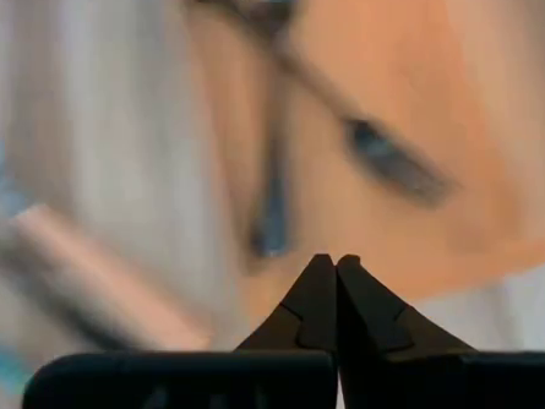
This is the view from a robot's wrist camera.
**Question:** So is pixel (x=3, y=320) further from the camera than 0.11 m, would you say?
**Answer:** yes

